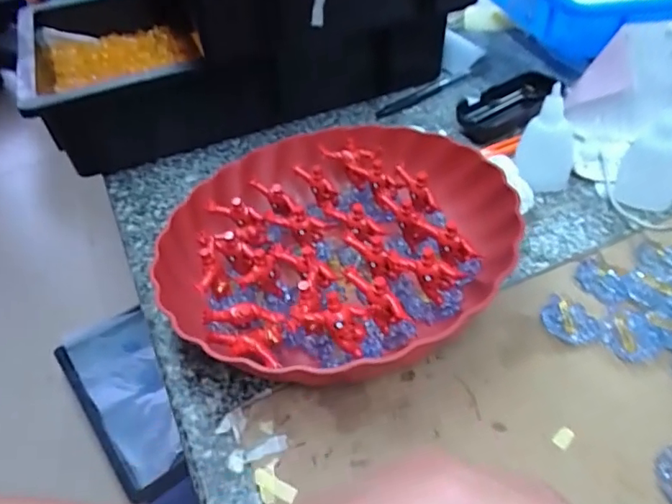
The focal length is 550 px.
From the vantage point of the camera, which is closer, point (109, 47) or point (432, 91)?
point (432, 91)

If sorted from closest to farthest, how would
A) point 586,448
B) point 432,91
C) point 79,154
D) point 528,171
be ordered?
point 586,448
point 528,171
point 79,154
point 432,91

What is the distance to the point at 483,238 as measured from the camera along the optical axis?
392 millimetres

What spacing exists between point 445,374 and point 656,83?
36.9cm

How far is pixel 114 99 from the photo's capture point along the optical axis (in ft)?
1.554

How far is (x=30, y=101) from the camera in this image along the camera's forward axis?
1.552 feet

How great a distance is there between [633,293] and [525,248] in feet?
0.285

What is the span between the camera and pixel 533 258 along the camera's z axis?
16.28 inches

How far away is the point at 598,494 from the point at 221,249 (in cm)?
26.9

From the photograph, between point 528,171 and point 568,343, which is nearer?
point 568,343

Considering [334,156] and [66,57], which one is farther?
[66,57]

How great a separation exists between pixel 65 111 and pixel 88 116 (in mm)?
19

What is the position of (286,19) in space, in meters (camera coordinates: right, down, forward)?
(-0.046, -0.216, 0.509)

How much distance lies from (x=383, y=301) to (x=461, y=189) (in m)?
0.145

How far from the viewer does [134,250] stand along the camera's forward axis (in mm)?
457

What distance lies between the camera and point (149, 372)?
117.2cm

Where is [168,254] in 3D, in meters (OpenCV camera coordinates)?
(-0.117, 0.002, 0.384)

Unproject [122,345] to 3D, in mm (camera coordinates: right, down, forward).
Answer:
(-478, 209, 1228)

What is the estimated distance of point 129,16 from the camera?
0.653 m

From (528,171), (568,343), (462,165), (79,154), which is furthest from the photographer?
(79,154)

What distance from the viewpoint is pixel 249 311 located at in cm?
33.0

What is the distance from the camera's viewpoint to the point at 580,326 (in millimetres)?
345

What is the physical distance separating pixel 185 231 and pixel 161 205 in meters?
0.108
